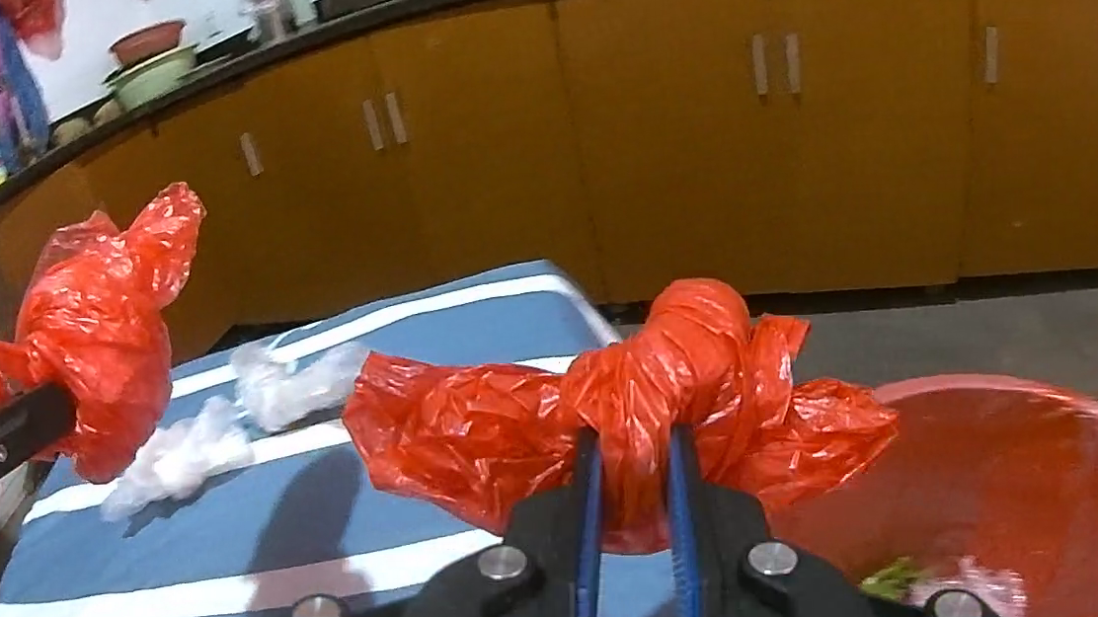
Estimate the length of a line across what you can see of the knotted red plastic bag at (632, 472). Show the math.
Actual span ≈ 4.5 cm
Endpoints: (603, 348), (651, 551)
Span in the image = √((651 - 603)² + (551 - 348)²) = 209 px
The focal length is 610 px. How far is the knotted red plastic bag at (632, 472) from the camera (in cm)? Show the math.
Distance from the camera = focal length · actual span / span in the image = 610 · 4.5 / 209 = 13.1 cm
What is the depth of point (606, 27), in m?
0.99
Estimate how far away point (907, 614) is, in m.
0.07
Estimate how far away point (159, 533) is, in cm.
30.5
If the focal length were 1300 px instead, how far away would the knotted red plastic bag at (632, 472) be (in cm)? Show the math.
Distance from the camera = focal length · actual span / span in the image = 1300 · 4.5 / 209 = 28.0 cm
